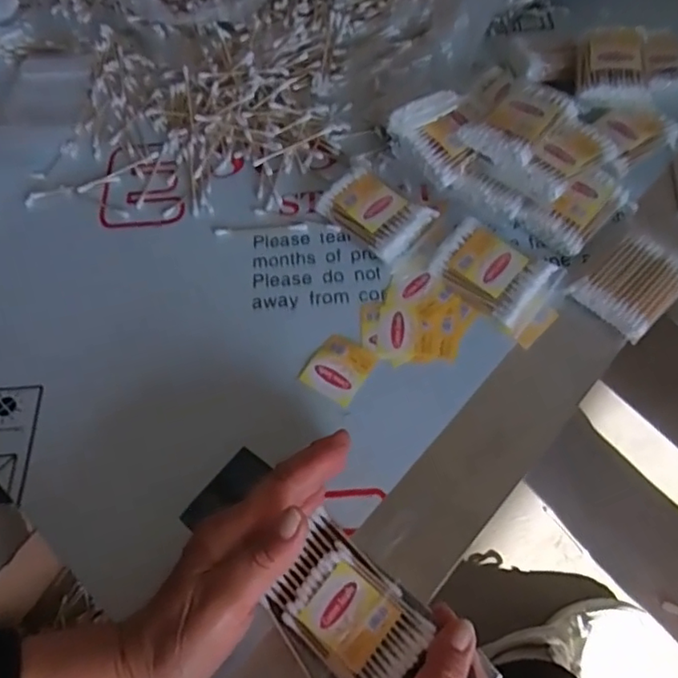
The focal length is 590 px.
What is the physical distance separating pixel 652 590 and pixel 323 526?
0.614m

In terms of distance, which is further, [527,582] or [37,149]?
[527,582]

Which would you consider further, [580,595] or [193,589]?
[580,595]

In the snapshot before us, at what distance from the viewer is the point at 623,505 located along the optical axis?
2.652ft

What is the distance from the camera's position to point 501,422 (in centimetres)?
39.0

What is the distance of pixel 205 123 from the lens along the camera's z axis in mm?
503

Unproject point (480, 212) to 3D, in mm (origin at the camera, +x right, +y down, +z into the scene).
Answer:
(111, -99, 465)

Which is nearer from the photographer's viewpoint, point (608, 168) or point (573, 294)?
point (573, 294)

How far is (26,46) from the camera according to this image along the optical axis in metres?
0.590

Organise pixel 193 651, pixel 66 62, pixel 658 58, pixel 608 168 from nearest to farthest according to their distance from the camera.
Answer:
1. pixel 193 651
2. pixel 608 168
3. pixel 658 58
4. pixel 66 62

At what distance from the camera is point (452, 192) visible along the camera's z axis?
46.0 centimetres

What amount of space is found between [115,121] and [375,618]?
18.32 inches

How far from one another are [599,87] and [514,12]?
0.454 ft

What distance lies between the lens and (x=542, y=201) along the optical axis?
44.0 centimetres

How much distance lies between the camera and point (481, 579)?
2.520 feet

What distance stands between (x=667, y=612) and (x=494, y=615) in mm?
216

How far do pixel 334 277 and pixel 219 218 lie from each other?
0.354ft

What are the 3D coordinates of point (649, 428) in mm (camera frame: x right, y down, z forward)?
(439, 126, 838)

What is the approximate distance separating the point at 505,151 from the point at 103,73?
0.376m

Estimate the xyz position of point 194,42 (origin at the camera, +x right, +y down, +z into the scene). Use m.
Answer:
(-0.136, -0.280, 0.559)

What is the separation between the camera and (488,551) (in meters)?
0.776

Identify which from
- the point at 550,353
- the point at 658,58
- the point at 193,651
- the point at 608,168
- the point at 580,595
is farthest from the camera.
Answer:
the point at 580,595

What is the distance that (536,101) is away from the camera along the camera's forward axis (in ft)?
1.484
